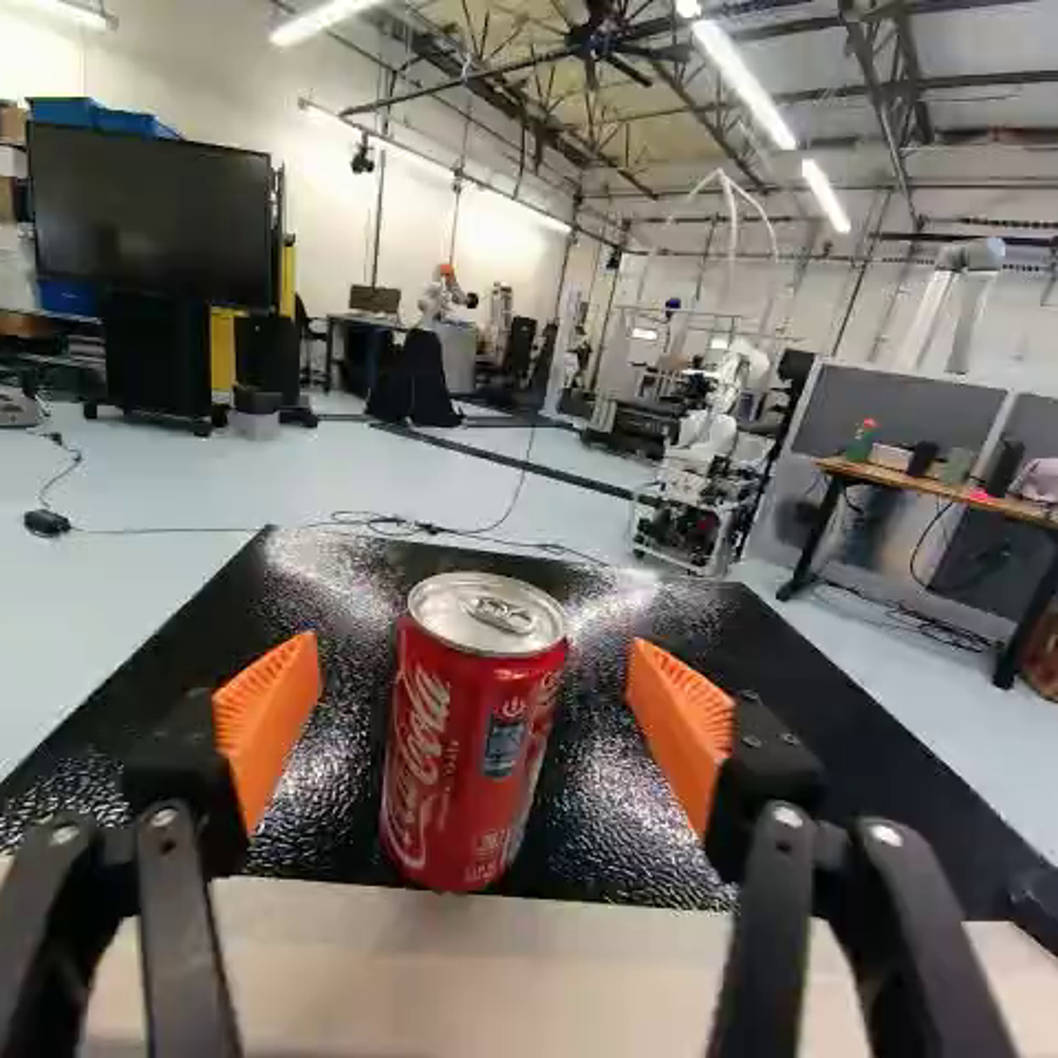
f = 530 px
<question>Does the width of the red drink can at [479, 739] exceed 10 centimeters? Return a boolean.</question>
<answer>false</answer>
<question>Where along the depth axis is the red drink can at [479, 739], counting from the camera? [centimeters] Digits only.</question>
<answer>16.2</answer>
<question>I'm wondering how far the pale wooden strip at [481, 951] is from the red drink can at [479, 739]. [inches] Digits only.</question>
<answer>2.9</answer>
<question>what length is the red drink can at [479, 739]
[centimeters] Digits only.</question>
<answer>11.4</answer>
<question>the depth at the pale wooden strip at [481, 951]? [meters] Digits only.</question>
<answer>0.174</answer>
